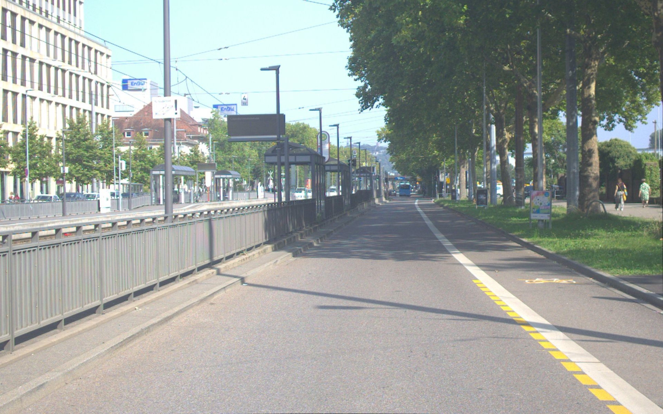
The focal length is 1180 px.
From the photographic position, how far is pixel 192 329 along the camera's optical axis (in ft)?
43.1

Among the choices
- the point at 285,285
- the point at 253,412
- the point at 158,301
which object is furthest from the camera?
the point at 285,285

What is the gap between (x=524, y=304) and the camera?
16.3 m

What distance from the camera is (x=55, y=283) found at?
34.4ft

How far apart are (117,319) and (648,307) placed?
771 cm

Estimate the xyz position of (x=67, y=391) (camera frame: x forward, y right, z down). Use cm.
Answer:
(871, -192, 138)

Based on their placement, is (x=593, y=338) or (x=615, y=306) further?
(x=615, y=306)

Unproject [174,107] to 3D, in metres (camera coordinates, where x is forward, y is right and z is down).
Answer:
(16.90, -2.21, -1.36)

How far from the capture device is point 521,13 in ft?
122

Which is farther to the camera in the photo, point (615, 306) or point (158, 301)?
point (615, 306)

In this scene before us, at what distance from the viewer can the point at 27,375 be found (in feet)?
29.8

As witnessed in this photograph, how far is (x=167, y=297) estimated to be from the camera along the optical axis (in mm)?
15150

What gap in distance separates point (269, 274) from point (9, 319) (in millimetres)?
11927

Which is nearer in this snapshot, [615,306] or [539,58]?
[615,306]

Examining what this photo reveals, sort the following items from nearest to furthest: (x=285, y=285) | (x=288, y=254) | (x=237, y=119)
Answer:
(x=285, y=285) → (x=288, y=254) → (x=237, y=119)

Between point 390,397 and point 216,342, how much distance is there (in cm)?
348

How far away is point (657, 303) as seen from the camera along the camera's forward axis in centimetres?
1624

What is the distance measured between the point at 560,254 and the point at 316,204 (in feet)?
46.3

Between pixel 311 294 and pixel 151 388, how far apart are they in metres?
8.58

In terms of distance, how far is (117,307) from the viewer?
1263 centimetres

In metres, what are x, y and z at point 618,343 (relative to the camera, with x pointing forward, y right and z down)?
(12.54, 3.07, 1.48)

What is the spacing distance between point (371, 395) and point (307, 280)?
11421 millimetres

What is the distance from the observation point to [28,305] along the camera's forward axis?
9.75 m
